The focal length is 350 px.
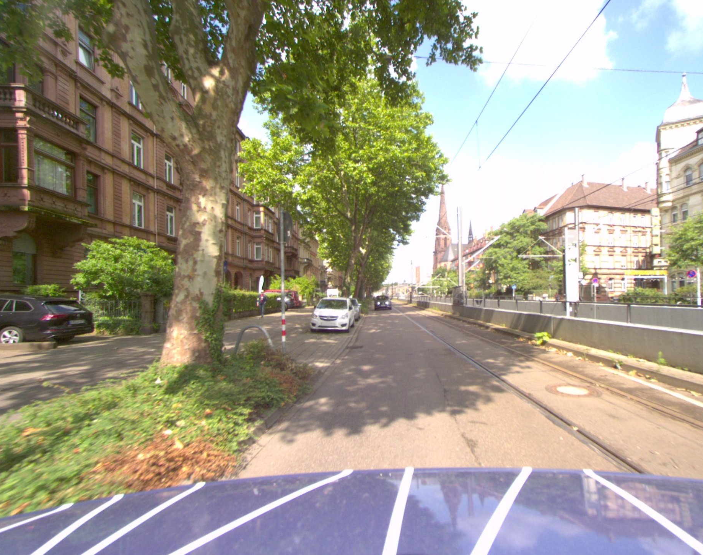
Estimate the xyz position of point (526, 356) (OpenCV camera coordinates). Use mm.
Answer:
(4831, 2141, 8738)

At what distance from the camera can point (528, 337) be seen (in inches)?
428

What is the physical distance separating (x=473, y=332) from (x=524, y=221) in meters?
55.7

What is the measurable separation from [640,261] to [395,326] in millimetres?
59264

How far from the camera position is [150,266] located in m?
16.6

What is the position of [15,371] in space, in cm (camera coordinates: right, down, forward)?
(-694, 203, 865)

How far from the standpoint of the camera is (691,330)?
1216 cm

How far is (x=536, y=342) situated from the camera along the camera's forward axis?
8.83 meters

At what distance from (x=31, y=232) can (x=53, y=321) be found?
6.48 metres

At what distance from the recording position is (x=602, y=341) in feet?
23.2

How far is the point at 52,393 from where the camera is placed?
664cm

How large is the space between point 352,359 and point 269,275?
39262 mm

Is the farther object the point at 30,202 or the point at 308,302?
the point at 308,302

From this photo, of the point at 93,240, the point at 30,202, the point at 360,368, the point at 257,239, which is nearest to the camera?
the point at 360,368

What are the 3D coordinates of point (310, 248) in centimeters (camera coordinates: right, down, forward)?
(-781, -591, 7676)

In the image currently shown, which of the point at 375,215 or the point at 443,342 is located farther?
the point at 375,215

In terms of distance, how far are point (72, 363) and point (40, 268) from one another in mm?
10588

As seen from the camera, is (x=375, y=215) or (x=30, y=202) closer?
(x=30, y=202)

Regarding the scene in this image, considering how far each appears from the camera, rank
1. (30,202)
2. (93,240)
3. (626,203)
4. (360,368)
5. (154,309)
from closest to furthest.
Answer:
(360,368), (154,309), (30,202), (93,240), (626,203)

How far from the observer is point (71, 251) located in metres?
18.9

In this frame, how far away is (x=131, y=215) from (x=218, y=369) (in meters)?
21.3

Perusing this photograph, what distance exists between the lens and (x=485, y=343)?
1125 cm

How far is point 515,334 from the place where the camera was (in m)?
12.1
